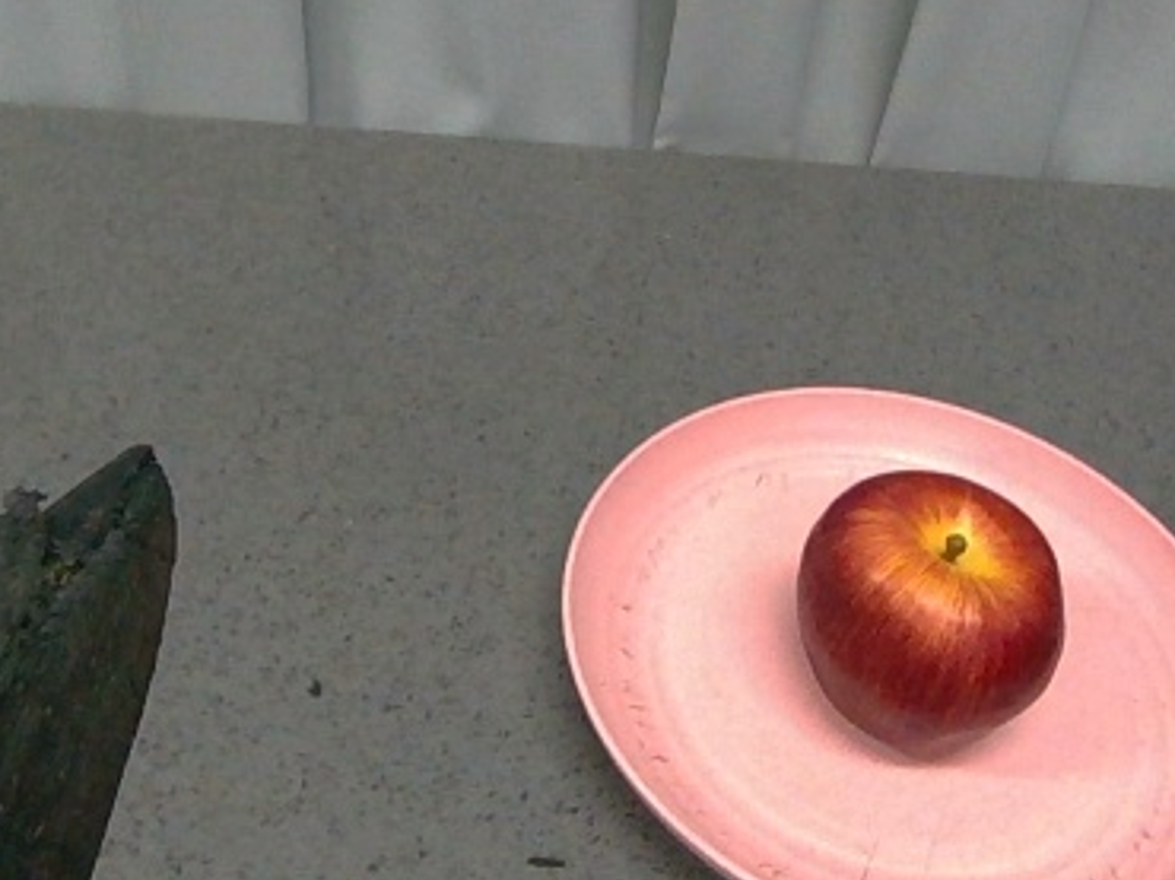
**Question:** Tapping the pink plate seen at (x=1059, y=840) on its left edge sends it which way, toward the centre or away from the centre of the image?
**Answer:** away from the centre

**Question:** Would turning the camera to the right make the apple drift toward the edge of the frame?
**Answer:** no

